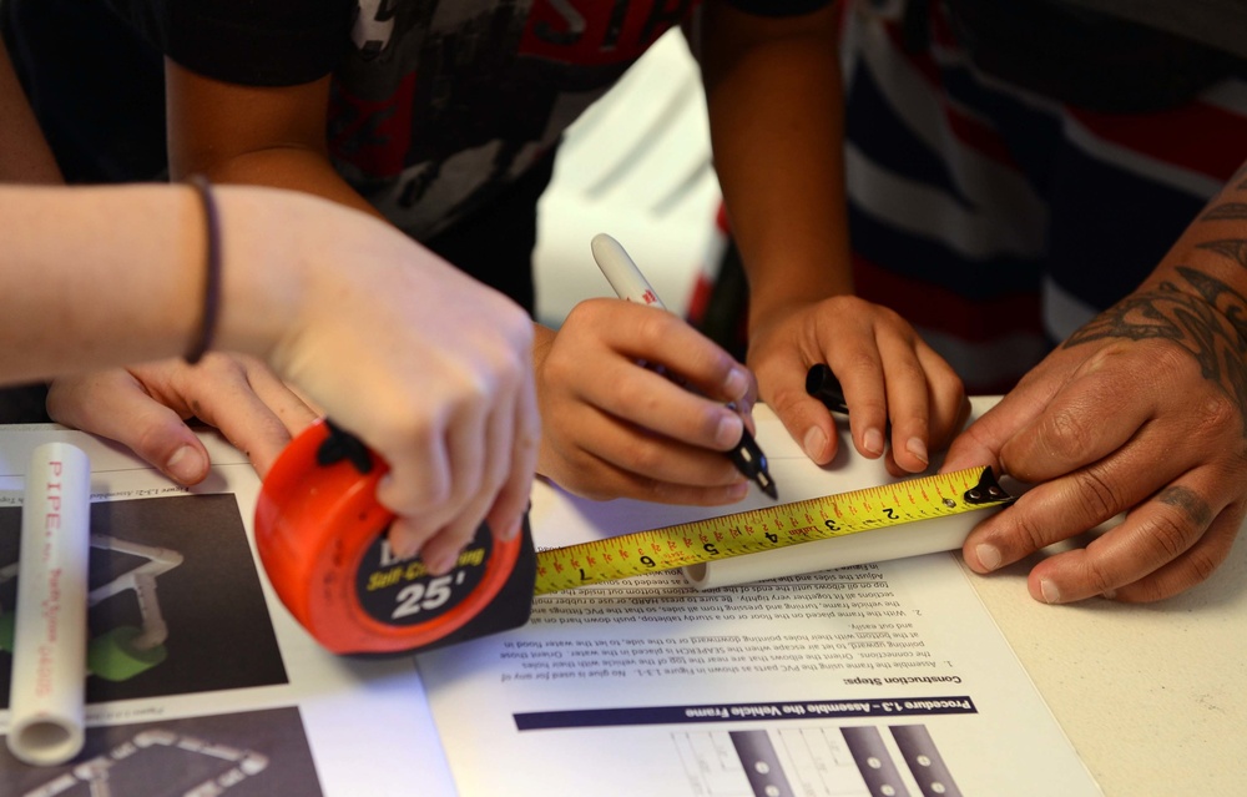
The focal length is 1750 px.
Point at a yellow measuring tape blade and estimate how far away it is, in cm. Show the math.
Pixel: (766, 528)
Edge pixels: (538, 573), (998, 487)
Size in the image = sqrt((998 - 538)^2 + (573 - 487)^2) = 468 px
Physical size ≈ 19.1 cm
Depth = focal length * physical size / size in the image = 1750 * 19.1 / 468 = 71.4 cm
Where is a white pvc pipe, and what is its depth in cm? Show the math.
Pixel: (52, 608)
Edge pixels: (43, 765), (60, 443)
Size in the image = sqrt((60 - 43)^2 + (765 - 443)^2) = 322 px
Physical size ≈ 11.4 cm
Depth = focal length * physical size / size in the image = 1750 * 11.4 / 322 = 62.0 cm
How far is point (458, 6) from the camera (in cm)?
79.6
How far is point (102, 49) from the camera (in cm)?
84.4
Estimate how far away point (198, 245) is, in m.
0.555
